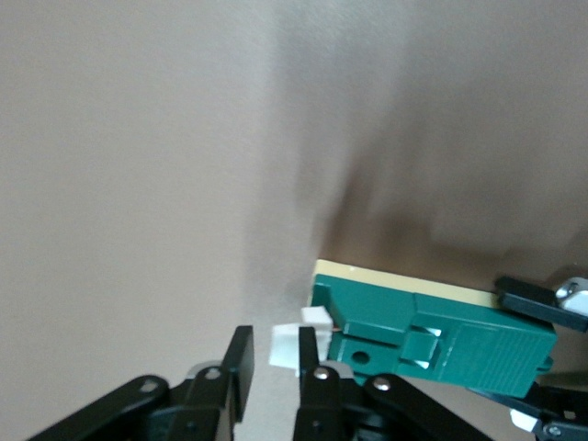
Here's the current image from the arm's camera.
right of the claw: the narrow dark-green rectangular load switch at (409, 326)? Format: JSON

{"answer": true}

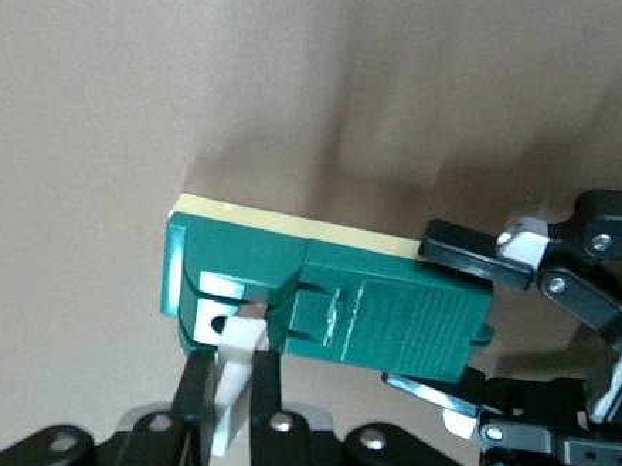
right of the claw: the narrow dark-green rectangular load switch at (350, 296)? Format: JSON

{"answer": true}

